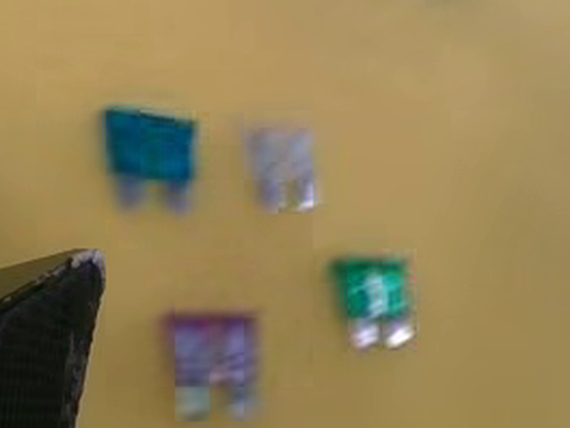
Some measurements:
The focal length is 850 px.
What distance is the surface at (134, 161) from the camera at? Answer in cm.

16.0 cm

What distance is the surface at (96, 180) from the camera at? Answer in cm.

15.3 cm

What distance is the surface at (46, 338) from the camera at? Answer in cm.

8.3 cm

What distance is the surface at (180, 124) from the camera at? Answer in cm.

17.0 cm

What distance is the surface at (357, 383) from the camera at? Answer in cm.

16.7 cm

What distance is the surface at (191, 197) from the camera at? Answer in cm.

16.4 cm

